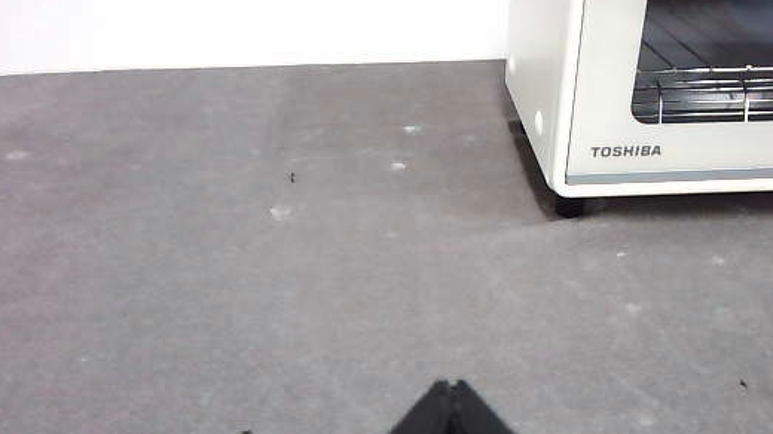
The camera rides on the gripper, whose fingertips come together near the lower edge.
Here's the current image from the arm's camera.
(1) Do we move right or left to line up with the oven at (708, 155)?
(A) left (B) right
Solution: B
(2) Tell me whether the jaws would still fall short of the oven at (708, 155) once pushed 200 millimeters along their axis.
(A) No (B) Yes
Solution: B
